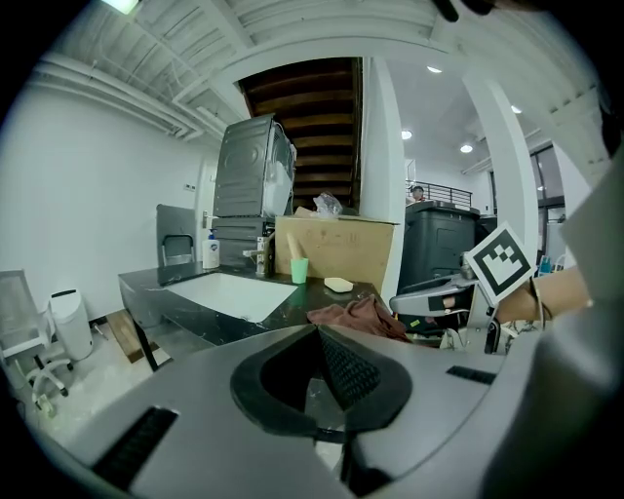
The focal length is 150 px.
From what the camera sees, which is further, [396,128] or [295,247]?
[396,128]

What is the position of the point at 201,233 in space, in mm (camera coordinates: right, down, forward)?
(-1986, -318, 2225)

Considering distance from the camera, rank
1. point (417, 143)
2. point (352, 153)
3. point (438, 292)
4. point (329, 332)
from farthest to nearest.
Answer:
1. point (417, 143)
2. point (352, 153)
3. point (438, 292)
4. point (329, 332)

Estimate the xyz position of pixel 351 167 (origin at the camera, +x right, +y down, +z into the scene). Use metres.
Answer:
(0.523, -1.188, 1.881)

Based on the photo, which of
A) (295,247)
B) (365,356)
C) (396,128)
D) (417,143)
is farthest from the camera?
(417,143)

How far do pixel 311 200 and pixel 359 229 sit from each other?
2145mm

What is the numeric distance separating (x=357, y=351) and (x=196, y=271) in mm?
774

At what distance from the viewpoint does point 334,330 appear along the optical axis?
0.312ft

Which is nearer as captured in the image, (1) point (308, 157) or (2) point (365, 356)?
(2) point (365, 356)

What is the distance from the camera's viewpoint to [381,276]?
608mm

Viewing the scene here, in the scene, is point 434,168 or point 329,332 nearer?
point 329,332

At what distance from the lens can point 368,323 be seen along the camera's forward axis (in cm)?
22.3

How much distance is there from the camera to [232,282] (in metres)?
0.57

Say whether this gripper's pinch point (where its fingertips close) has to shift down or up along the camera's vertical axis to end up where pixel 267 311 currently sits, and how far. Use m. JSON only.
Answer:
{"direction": "down", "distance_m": 0.095}

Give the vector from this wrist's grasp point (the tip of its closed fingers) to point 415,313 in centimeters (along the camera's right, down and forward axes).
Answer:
(13.3, 3.3, 6.3)

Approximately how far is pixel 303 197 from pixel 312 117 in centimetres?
127.9

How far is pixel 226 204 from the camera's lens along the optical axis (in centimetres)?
101.8

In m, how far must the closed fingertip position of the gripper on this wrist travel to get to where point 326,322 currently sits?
0.19

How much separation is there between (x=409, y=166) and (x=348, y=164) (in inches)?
174.30

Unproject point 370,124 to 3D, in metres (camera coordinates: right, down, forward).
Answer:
(0.588, -1.346, 1.220)

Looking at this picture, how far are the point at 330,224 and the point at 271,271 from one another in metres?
0.36

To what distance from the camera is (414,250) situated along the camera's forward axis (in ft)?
2.95

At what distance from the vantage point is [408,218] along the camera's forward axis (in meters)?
0.94

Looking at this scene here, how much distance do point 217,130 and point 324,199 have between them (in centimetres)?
231.5

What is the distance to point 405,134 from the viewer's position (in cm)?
390.9

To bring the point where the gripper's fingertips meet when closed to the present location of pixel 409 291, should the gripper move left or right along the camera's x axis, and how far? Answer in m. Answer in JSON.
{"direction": "right", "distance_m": 0.155}

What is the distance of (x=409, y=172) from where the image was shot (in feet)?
14.75
